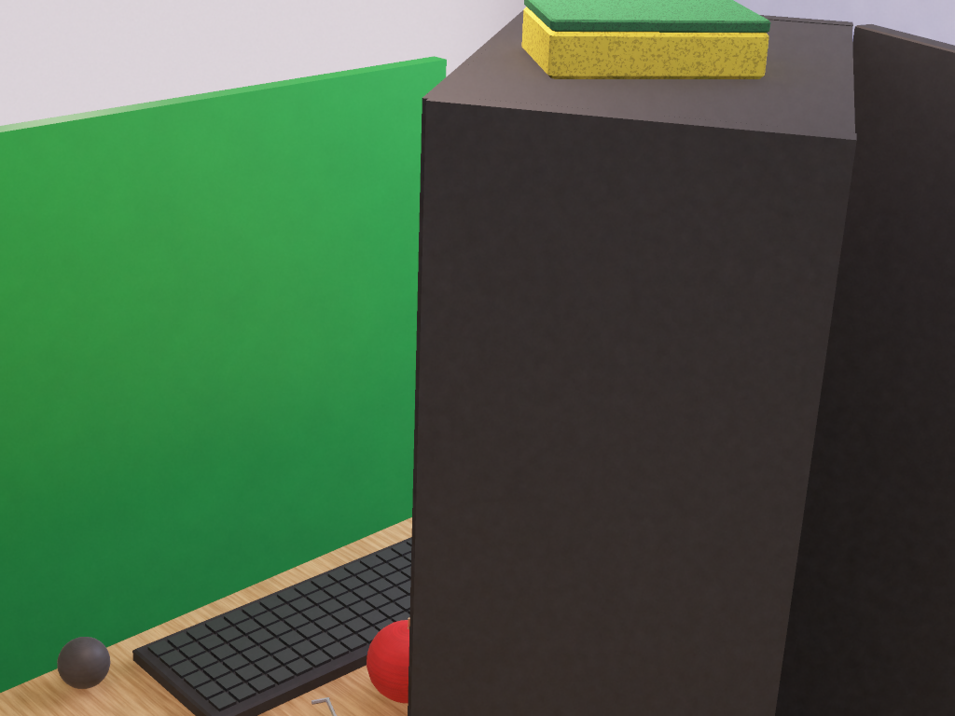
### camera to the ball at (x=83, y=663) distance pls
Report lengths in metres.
1.22

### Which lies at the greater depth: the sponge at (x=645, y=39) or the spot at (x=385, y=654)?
spot at (x=385, y=654)

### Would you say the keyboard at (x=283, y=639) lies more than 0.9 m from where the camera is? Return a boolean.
True

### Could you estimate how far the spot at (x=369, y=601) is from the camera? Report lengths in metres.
1.35

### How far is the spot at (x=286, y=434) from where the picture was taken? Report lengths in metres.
1.64

